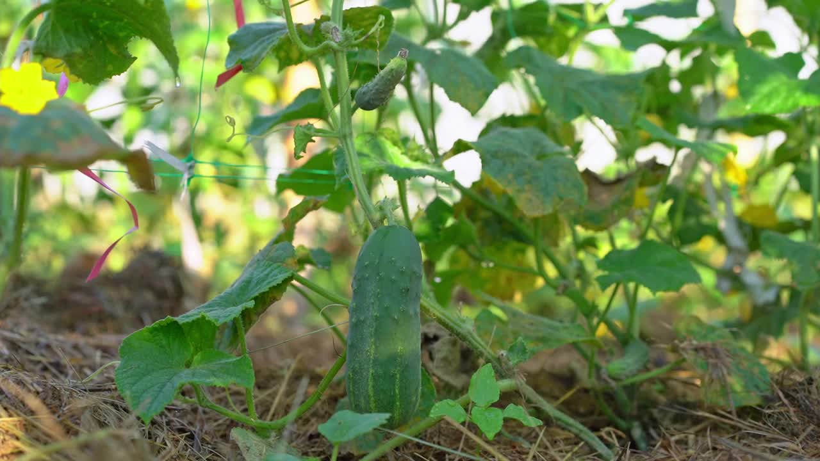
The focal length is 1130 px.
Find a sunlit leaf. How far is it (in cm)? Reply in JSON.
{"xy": [580, 89], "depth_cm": 94.2}
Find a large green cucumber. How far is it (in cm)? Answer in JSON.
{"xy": [386, 326], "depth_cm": 70.4}
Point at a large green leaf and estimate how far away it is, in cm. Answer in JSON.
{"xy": [202, 337], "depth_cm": 73.0}
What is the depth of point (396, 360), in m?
0.705
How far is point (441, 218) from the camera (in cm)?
96.9
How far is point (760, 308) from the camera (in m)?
1.071
